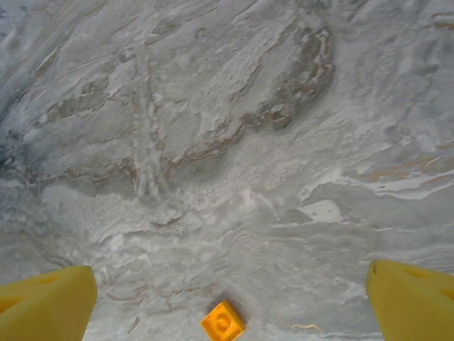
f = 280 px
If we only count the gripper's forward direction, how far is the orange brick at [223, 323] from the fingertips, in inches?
4.0
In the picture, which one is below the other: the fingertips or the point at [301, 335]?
the point at [301, 335]
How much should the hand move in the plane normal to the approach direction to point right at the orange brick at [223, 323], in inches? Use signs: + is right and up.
[-0.2, -6.5]
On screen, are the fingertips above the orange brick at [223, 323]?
yes
